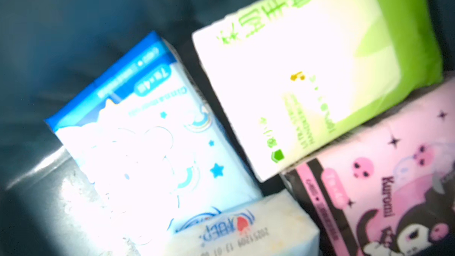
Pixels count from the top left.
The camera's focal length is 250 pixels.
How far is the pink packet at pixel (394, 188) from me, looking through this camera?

8.6 cm or so.

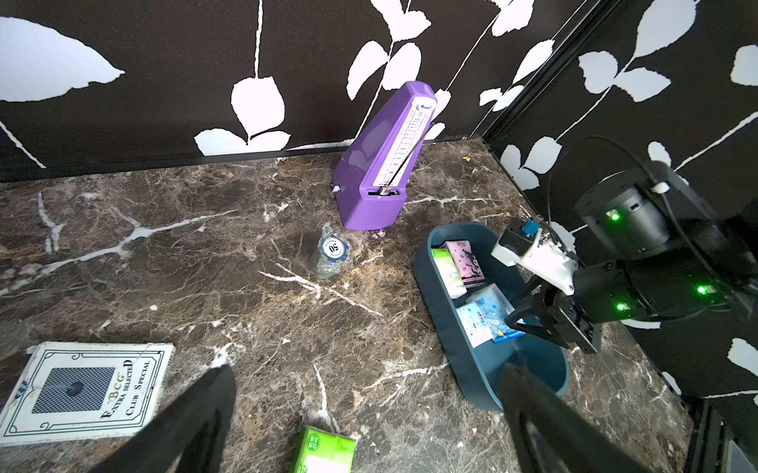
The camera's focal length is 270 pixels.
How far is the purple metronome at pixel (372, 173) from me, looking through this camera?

36.2 cm or so.

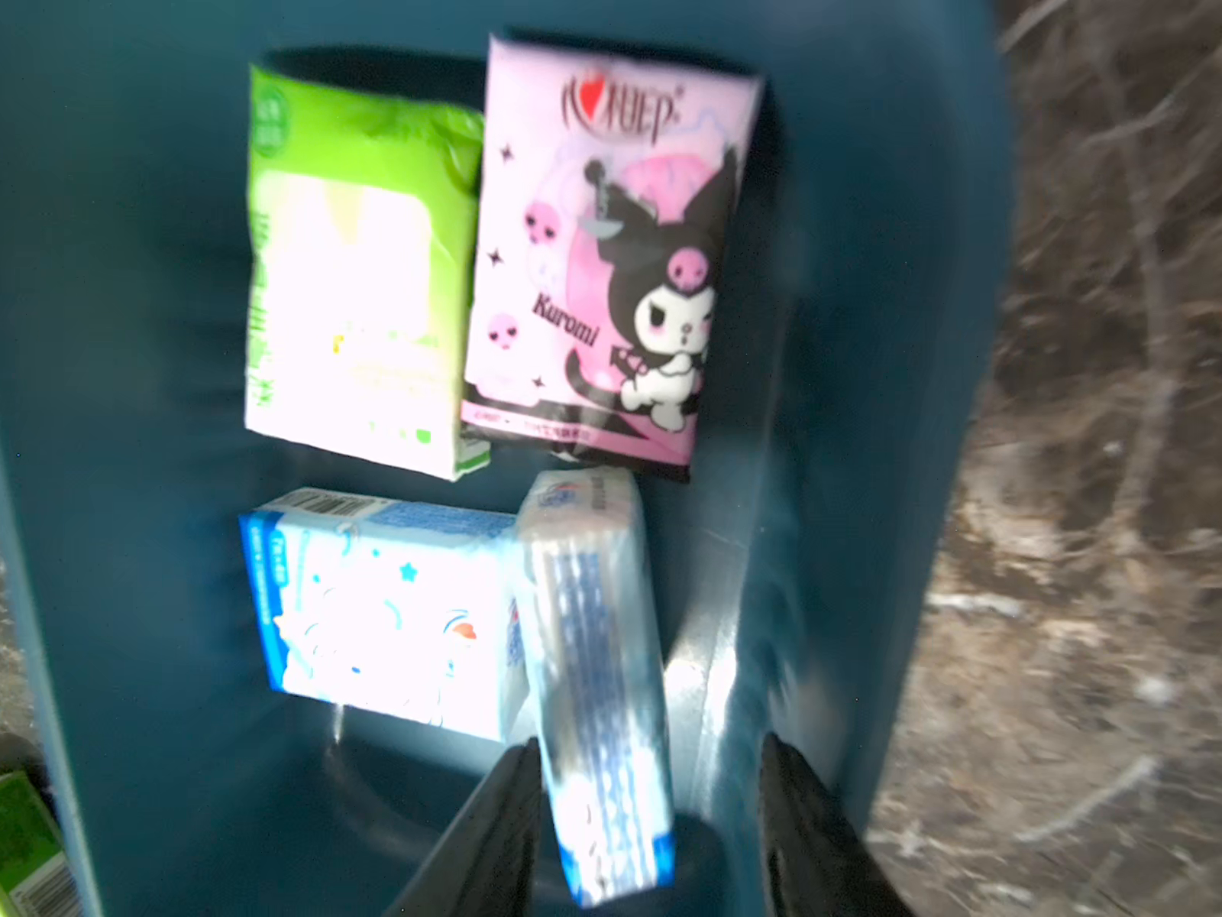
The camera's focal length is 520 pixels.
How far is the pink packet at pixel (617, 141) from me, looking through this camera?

9.4 cm or so.

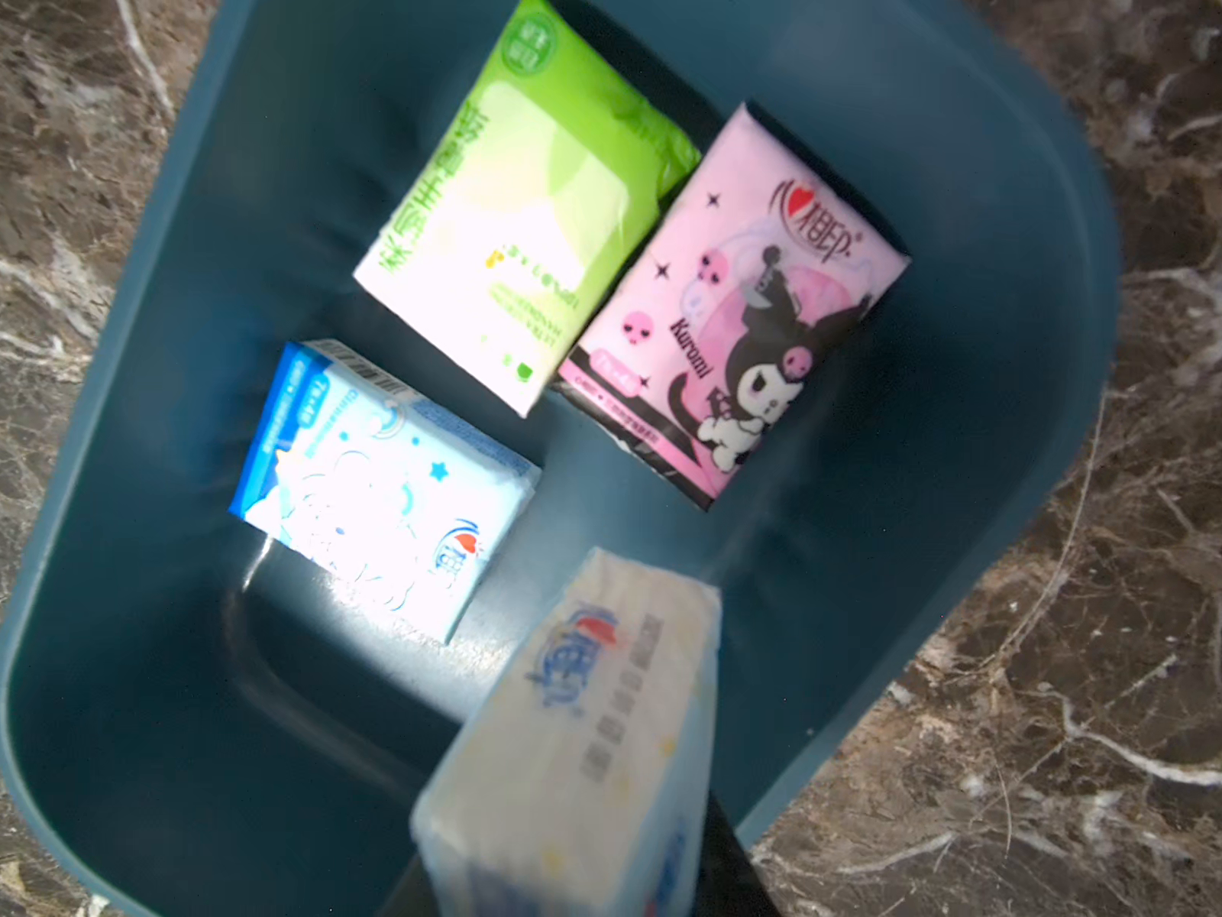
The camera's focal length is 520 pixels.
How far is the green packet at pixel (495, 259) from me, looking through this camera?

12.0 cm or so.

